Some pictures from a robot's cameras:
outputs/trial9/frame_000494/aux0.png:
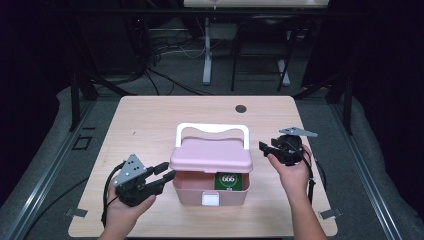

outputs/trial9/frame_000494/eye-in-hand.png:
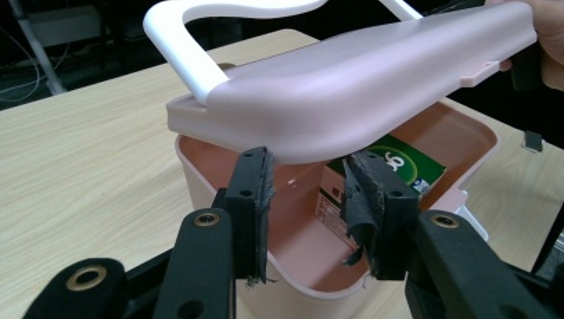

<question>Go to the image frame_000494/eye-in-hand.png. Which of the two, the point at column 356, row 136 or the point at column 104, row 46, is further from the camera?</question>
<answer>the point at column 104, row 46</answer>
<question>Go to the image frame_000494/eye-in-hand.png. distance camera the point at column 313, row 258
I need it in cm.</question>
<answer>28.7 cm</answer>
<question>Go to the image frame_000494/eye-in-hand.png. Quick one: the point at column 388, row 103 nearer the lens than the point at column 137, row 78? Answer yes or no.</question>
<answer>yes</answer>
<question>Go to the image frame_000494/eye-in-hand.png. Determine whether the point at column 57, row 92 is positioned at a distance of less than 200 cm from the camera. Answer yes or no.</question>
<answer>yes</answer>
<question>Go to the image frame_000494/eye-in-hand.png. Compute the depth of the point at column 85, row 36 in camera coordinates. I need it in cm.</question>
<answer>147.5 cm</answer>
